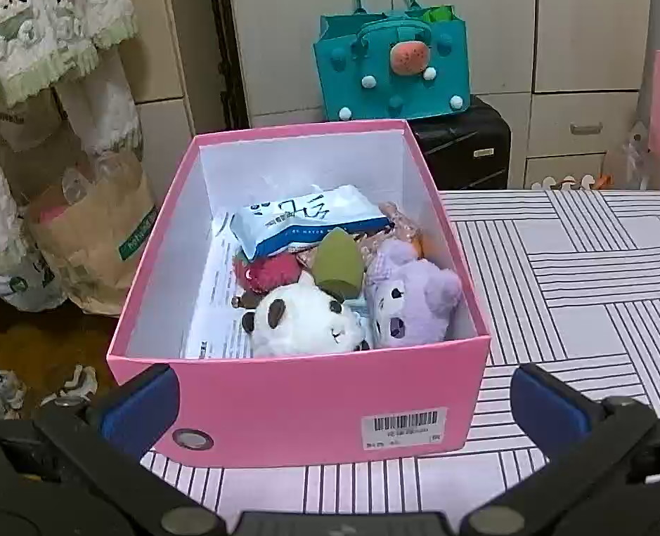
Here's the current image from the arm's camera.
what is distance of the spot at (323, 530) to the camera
57 mm

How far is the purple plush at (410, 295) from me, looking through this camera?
336 mm

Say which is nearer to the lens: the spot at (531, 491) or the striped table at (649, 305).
the spot at (531, 491)

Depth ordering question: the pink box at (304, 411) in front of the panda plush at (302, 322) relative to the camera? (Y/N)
Y

